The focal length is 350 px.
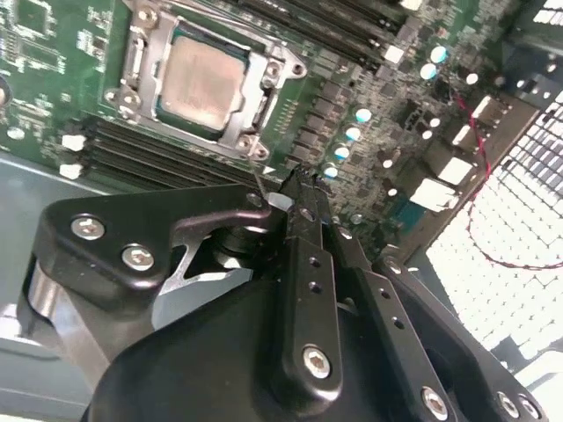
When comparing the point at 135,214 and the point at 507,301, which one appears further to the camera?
the point at 507,301

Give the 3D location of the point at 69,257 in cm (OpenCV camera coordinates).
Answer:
(-3.9, 0.9, 6.4)

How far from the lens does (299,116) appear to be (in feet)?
0.691

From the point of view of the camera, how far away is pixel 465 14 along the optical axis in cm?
18.0

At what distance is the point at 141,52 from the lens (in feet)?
0.605

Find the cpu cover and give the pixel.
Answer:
(265,88)

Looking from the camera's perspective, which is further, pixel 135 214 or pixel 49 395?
pixel 49 395

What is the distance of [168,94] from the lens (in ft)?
0.640

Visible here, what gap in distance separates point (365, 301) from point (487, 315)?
0.113 metres

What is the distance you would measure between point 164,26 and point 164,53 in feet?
0.041

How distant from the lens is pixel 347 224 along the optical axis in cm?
25.5

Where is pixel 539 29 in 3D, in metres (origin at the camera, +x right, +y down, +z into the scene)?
(0.125, -0.087, 0.167)

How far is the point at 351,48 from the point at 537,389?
17.5 cm

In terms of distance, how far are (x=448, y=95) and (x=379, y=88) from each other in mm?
37

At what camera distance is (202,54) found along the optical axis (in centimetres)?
18.3

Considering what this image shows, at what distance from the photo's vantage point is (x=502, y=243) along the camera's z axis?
17.0cm

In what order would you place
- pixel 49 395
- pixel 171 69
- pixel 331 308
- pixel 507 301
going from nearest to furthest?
pixel 331 308
pixel 49 395
pixel 507 301
pixel 171 69

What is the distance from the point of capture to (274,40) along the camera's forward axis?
0.186 meters
